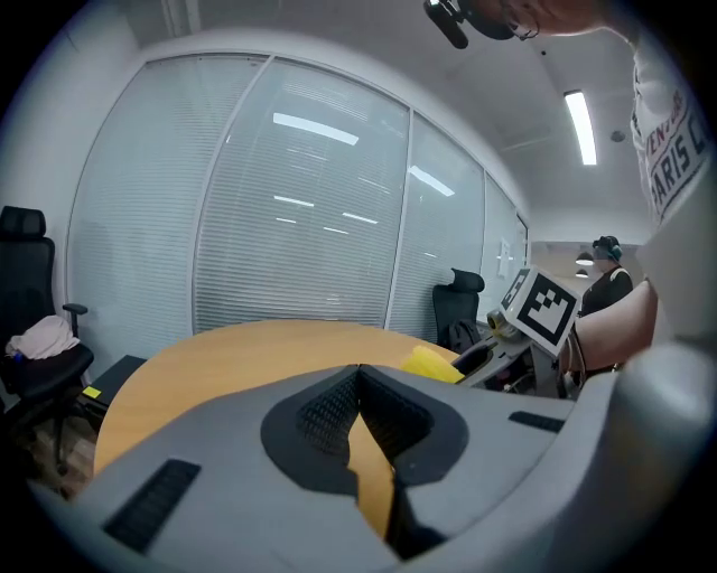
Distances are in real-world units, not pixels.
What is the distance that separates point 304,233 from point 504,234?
2345mm

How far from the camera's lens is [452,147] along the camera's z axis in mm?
1164

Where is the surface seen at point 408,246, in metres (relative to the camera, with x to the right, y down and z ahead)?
(0.329, -0.237, 1.043)

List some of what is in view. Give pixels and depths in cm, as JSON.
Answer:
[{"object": "corn cob", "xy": [431, 363], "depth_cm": 18.0}]

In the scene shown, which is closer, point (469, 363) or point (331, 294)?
point (469, 363)

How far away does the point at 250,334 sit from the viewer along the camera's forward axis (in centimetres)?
54.8

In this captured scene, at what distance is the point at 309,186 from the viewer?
2.534 ft

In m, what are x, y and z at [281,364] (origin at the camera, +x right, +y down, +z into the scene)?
(-0.204, 0.219, 0.410)

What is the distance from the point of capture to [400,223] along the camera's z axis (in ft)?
3.285

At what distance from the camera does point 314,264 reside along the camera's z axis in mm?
831

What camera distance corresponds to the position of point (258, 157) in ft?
2.127

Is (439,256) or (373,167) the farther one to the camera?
(439,256)

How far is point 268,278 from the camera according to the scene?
748 millimetres

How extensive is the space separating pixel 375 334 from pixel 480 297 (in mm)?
1361

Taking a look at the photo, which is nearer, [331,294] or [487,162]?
[331,294]

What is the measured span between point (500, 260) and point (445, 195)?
48.21 inches

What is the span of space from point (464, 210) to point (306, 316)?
1.510 metres

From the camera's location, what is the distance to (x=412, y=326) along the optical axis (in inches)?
44.69
